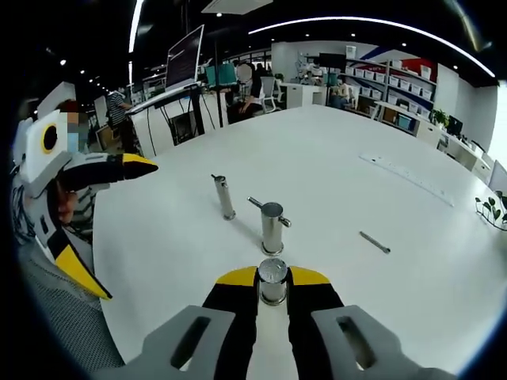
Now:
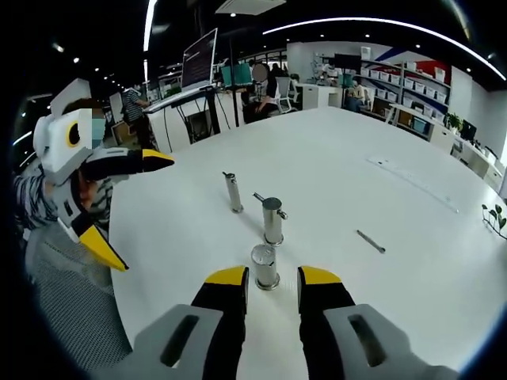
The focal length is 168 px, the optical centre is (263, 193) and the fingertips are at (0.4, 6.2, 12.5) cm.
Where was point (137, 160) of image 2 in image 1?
[117, 166]
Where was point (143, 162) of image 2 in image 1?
[124, 168]
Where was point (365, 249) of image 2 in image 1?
[370, 251]
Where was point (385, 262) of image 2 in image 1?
[388, 263]
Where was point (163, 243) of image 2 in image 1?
[150, 256]
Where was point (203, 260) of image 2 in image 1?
[196, 273]
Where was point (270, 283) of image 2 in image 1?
[277, 298]
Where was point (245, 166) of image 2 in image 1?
[234, 169]
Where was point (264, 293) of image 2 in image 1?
[269, 307]
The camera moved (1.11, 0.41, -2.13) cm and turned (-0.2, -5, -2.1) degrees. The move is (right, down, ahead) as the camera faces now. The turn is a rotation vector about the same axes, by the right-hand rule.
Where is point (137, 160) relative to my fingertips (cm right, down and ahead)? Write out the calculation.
Same point in image 1: (117, 166)
Lens distortion: too large to triangulate
Estimated depth ≈ 16.6 cm
Right of the camera ≈ -16.0 cm
Down from the camera ≈ -4.2 cm
Offset = (right, down, depth) - fingertips = (-16.0, -4.2, 16.6) - (0.4, 6.2, 12.5) = (-16.4, -10.4, 4.1) cm
Is that point where the fingertips would close? no
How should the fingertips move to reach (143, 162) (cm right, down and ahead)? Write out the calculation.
Same point in image 1: (124, 168)
Lens distortion: too large to triangulate
Estimated depth ≈ 17.2 cm
Right of the camera ≈ -15.3 cm
Down from the camera ≈ -4.0 cm
Offset = (right, down, depth) - fingertips = (-15.3, -4.0, 17.2) - (0.4, 6.2, 12.5) = (-15.7, -10.2, 4.7) cm
Is that point where the fingertips would close? no
